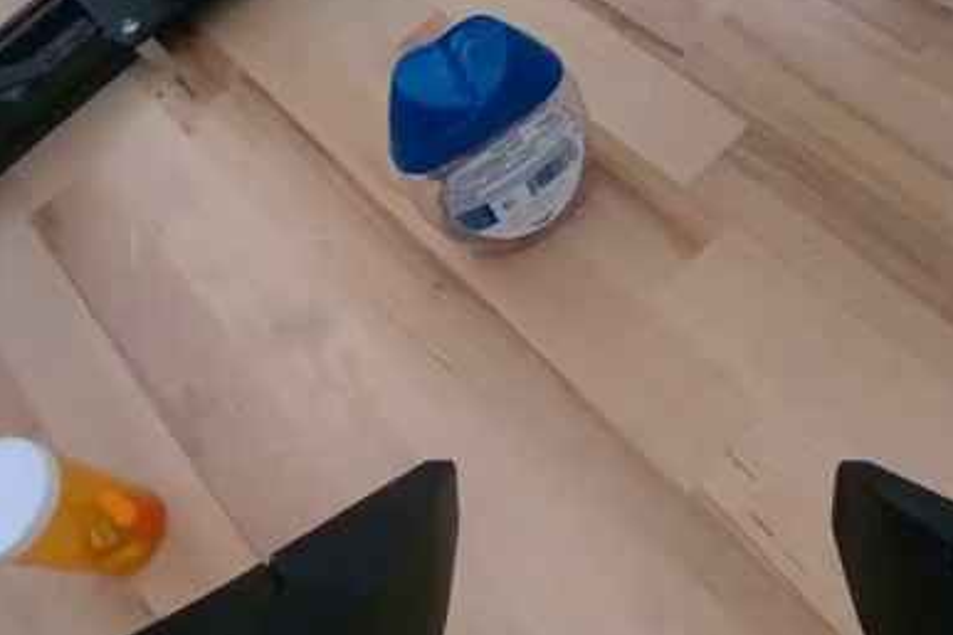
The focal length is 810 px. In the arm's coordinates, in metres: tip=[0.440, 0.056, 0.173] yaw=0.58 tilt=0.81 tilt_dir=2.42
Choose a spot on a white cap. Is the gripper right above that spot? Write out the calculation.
White cap: at (1, 492)
Spot straight below the gripper: (753, 622)
Offset right in the image ≈ -0.250 m
Offset up in the image ≈ 0.040 m
Image right, in the arm's axes = (cos(yaw), sin(yaw)) = (cos(0.58), sin(0.58)) = (0.836, 0.548)
Image up, in the arm's axes = (-sin(yaw), cos(yaw)) = (-0.548, 0.836)
Move = offset right * image right + offset up * image up = -0.250 * (0.836, 0.548) + 0.040 * (-0.548, 0.836) = (-0.231, -0.104) m
Target = tip + move = (0.440, 0.056) + (-0.231, -0.104) = (0.209, -0.048) m
Distance to move = sqrt((-0.231)^2 + (-0.104)^2) = 0.253 m
Lined up (within 0.02 m)? 0.253 >= 0.02, so no
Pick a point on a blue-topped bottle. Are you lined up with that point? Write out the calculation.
Blue-topped bottle: at (490, 127)
Spot straight below the gripper: (753, 622)
Offset right in the image ≈ -0.071 m
Offset up in the image ≈ 0.158 m
Image right, in the arm's axes = (cos(yaw), sin(yaw)) = (cos(0.58), sin(0.58)) = (0.836, 0.548)
Image up, in the arm's axes = (-sin(yaw), cos(yaw)) = (-0.548, 0.836)
Move = offset right * image right + offset up * image up = -0.071 * (0.836, 0.548) + 0.158 * (-0.548, 0.836) = (-0.146, 0.093) m
Target = tip + move = (0.440, 0.056) + (-0.146, 0.093) = (0.294, 0.149) m
Distance to move = sqrt((-0.146)^2 + 0.093^2) = 0.173 m
Lined up (within 0.02 m)? 0.173 >= 0.02, so no
